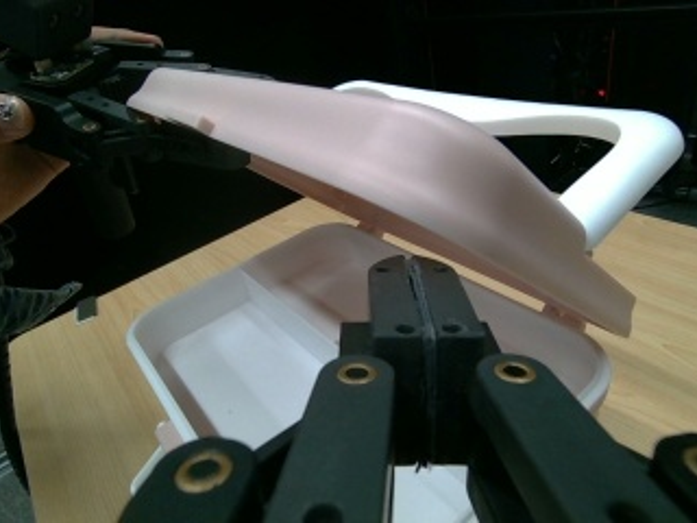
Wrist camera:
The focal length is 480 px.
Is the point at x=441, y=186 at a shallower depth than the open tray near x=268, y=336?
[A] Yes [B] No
A
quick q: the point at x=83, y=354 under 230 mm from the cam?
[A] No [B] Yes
A
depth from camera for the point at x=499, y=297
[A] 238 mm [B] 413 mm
A
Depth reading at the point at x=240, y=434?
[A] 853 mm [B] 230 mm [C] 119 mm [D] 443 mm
B
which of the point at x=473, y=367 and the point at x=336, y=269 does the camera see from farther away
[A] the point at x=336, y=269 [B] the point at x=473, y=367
A
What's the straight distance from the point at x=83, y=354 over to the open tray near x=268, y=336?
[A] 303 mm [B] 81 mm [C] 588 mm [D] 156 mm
A
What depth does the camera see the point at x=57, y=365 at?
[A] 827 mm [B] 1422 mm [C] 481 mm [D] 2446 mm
C
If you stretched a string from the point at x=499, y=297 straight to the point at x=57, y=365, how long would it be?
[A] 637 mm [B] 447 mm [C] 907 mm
B
